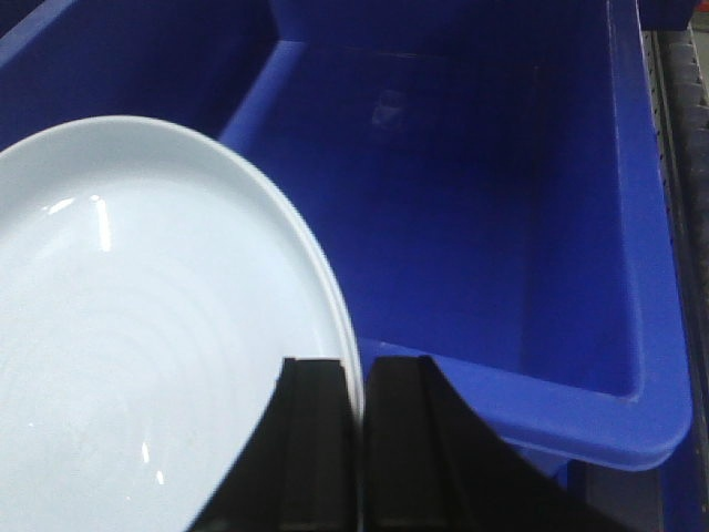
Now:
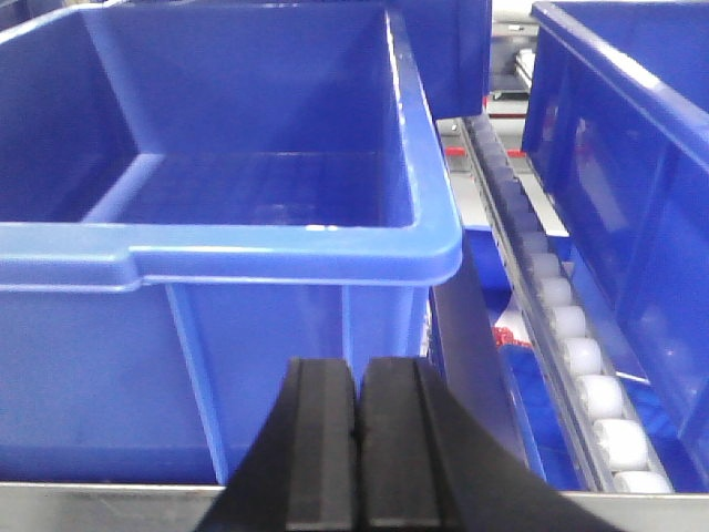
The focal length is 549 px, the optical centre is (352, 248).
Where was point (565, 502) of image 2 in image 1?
on the gripper
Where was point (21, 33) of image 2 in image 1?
out of view
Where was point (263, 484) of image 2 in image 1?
on the gripper
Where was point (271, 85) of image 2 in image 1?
out of view
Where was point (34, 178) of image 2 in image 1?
[182, 84]
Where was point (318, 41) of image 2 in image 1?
out of view
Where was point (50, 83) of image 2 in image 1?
out of view
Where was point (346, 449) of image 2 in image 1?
on the gripper
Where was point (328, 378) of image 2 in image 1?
on the gripper
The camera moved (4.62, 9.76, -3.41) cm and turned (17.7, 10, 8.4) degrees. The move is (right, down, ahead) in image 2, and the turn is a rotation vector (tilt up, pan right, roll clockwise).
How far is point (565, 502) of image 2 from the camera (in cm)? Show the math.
Same point in image 1: it moves with the camera, so can't triangulate
Estimated depth ~ 6.9 cm
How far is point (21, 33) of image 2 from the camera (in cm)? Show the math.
Same point in image 1: out of view, so can't triangulate
Estimated depth ~ 48.4 cm
